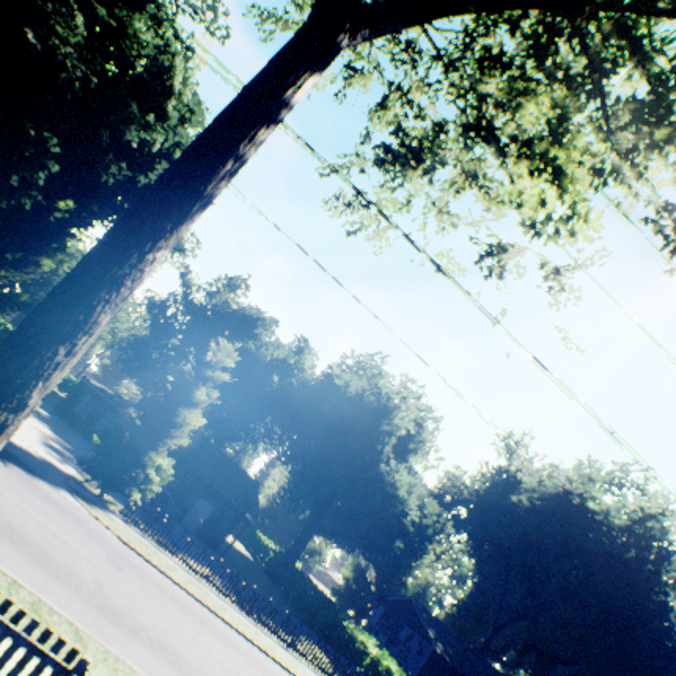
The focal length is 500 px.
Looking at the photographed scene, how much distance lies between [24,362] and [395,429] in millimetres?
40276

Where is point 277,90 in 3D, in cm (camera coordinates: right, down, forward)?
(-64, -243, 519)

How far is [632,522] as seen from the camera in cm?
5964

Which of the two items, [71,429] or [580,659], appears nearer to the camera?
[71,429]

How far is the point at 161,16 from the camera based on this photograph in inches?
1569

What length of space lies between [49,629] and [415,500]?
3331 centimetres

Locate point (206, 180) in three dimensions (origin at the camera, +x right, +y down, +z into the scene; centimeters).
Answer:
(-125, -146, 474)

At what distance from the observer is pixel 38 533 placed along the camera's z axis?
38.0ft

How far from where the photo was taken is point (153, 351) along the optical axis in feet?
214

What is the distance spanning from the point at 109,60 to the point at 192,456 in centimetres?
3007

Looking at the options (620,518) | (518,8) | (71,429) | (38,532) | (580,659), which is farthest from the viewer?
(620,518)

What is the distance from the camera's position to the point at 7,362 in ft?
12.3

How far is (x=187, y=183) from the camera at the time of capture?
4631 mm

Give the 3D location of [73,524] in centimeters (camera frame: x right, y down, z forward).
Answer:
(-823, 580, 1435)

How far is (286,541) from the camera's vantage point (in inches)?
2804

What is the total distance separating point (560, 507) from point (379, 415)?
34.2 meters

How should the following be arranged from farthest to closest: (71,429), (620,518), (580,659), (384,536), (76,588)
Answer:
(620,518), (580,659), (384,536), (71,429), (76,588)

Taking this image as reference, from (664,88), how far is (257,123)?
4.12 meters

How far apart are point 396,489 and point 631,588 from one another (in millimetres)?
34938

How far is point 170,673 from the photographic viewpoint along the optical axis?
10088mm

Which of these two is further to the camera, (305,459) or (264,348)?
(264,348)

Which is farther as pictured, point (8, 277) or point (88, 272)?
point (8, 277)

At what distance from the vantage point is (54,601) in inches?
358
